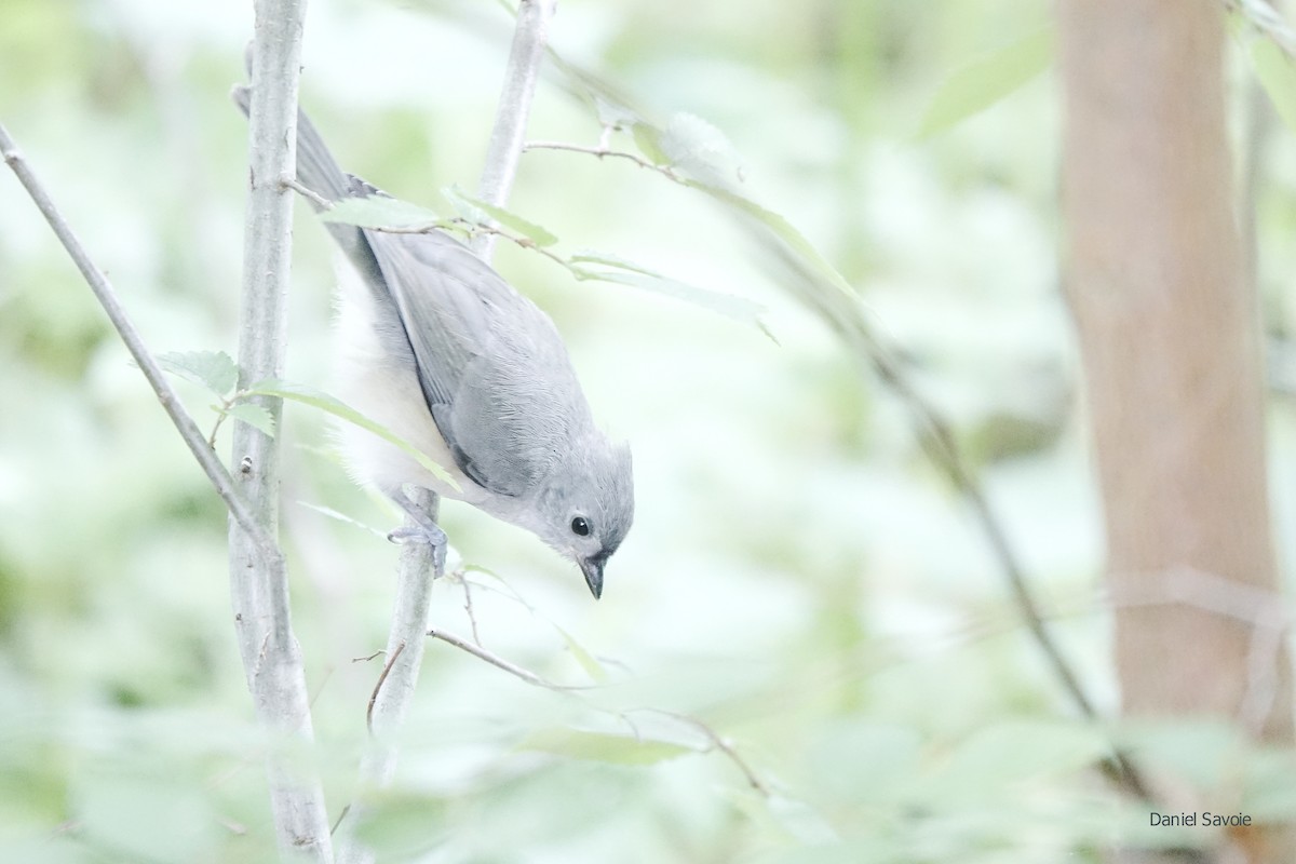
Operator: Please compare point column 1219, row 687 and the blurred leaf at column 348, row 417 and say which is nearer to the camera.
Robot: blurred leaf at column 348, row 417
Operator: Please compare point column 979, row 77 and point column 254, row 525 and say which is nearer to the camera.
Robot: point column 254, row 525
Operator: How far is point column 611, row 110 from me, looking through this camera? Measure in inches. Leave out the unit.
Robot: 19.0
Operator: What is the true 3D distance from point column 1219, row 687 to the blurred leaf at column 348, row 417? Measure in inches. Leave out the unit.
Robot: 13.3
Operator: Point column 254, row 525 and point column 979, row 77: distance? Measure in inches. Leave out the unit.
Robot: 9.8
